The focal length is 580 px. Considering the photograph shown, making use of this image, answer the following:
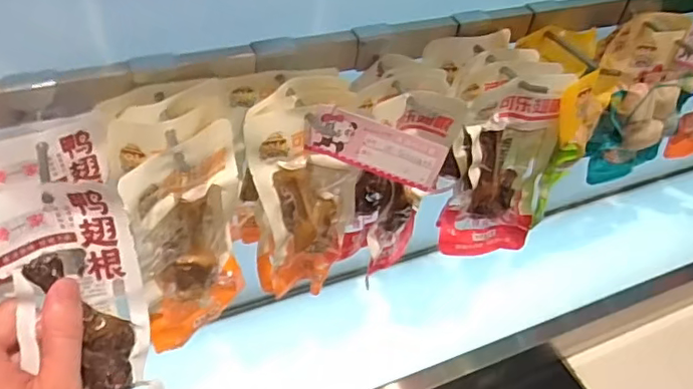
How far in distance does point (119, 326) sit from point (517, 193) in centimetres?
37.8

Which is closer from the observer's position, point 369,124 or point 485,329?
point 369,124

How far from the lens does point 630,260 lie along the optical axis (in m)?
0.832

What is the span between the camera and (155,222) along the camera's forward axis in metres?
0.383

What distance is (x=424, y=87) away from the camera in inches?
18.35

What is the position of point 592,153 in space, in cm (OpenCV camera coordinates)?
(25.9, -4.3, 60.9)

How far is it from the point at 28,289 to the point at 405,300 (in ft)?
1.674

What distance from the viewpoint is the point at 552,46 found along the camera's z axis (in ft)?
1.852

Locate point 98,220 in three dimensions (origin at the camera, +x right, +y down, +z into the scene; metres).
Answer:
(-0.147, 0.015, 0.344)

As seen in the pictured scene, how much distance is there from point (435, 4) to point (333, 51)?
10.3cm

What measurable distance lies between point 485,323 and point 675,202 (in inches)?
17.65

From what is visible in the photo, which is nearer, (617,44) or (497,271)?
(617,44)

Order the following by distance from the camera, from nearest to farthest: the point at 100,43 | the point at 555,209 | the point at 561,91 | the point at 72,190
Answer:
the point at 72,190
the point at 100,43
the point at 561,91
the point at 555,209

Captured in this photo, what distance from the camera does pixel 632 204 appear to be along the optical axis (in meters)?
0.908

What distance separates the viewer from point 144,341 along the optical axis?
0.366 m

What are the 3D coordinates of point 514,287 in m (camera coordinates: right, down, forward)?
(0.225, 0.124, 0.774)

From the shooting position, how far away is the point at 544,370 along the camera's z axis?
77.9 centimetres

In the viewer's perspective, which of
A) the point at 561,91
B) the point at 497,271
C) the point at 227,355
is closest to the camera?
the point at 561,91

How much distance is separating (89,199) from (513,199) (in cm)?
38.7

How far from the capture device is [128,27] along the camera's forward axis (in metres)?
0.406

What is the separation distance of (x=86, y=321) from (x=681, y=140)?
653mm

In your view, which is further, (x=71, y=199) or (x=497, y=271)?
(x=497, y=271)

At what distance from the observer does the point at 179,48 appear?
42.7 centimetres
